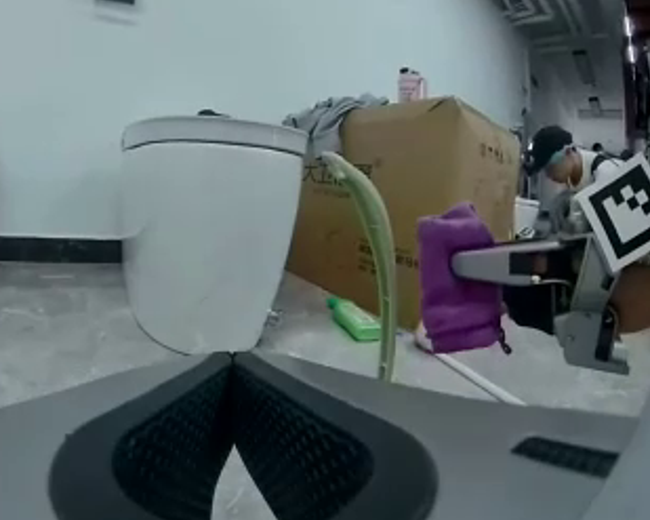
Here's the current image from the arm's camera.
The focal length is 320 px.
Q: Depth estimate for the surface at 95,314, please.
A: The depth is 65.6 centimeters.
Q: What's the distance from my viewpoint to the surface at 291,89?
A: I'd say 133.3 centimeters.
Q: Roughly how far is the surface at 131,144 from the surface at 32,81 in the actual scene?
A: roughly 65.2 centimeters
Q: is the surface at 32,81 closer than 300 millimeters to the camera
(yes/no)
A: No.
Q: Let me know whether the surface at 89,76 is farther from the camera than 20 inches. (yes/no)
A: Yes.
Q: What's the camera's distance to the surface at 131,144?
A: The camera is 55.0 centimeters from the surface at 131,144.
